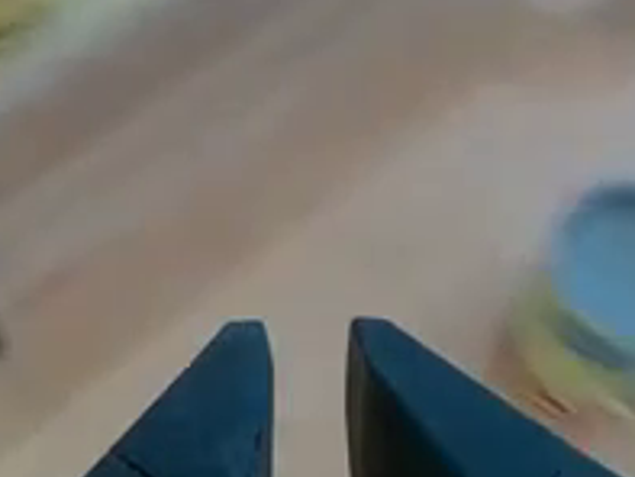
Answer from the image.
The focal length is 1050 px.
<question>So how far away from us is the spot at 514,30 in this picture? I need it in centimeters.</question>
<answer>~52 centimeters</answer>
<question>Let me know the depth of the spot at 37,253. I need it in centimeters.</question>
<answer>~45 centimeters</answer>
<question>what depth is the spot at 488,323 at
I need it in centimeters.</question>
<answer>~45 centimeters</answer>
